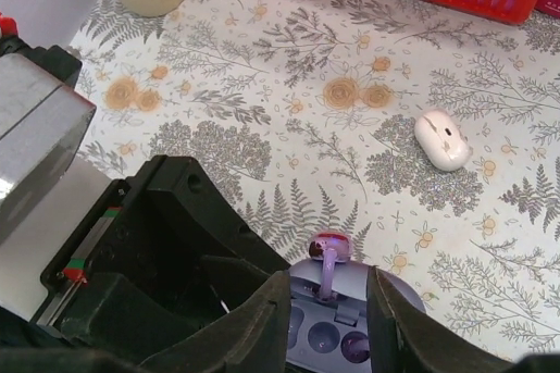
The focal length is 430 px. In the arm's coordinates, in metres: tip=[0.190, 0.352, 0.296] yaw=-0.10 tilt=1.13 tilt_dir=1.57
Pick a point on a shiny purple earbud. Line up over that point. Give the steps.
Shiny purple earbud: at (333, 248)
Spot straight below the gripper: (337, 287)
Error right in the image ~ -0.001 m
Error up in the image ~ 0.015 m
Image right, in the arm's axes = (cos(yaw), sin(yaw)) = (cos(-0.10), sin(-0.10)) = (0.995, -0.100)
Image up, in the arm's axes = (-sin(yaw), cos(yaw)) = (0.100, 0.995)
Move = error right * image right + error up * image up = -0.001 * (0.995, -0.100) + 0.015 * (0.100, 0.995) = (0.001, 0.015) m
New position = tip + move = (0.190, 0.352) + (0.001, 0.015) = (0.191, 0.367) m
Length of the move = sqrt(0.001**2 + 0.015**2) = 0.015 m
Already lined up (within 0.02 m)? 0.015 < 0.02, so yes
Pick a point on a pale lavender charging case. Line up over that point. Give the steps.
Pale lavender charging case: at (327, 333)
Spot straight below the gripper: (337, 287)
Error right in the image ~ -0.007 m
Error up in the image ~ -0.018 m
Image right, in the arm's axes = (cos(yaw), sin(yaw)) = (cos(-0.10), sin(-0.10)) = (0.995, -0.100)
Image up, in the arm's axes = (-sin(yaw), cos(yaw)) = (0.100, 0.995)
Move = error right * image right + error up * image up = -0.007 * (0.995, -0.100) + (-0.018) * (0.100, 0.995) = (-0.009, -0.017) m
New position = tip + move = (0.190, 0.352) + (-0.009, -0.017) = (0.181, 0.335) m
Length of the move = sqrt((-0.009)**2 + (-0.017)**2) = 0.019 m
Already lined up (within 0.02 m)? 0.019 < 0.02, so yes
